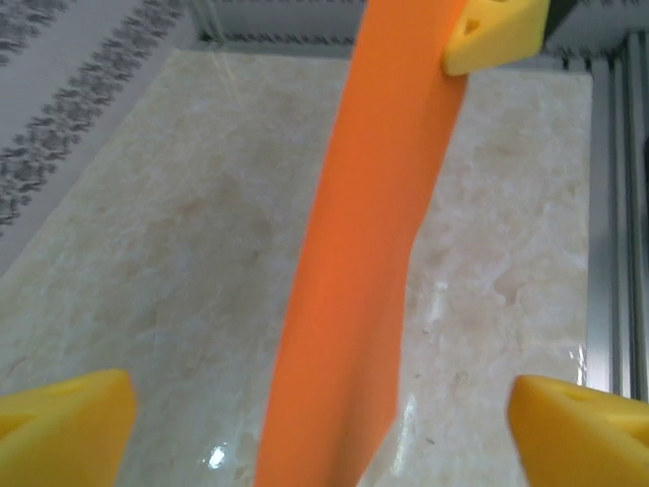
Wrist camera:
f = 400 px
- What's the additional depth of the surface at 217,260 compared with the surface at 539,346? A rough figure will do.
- Something like 0.11m.
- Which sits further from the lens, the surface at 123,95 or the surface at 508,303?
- The surface at 123,95 is deeper.
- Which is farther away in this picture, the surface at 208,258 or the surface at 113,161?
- It would be the surface at 113,161.
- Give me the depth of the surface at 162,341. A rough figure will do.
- The camera is 0.45m from the surface at 162,341.
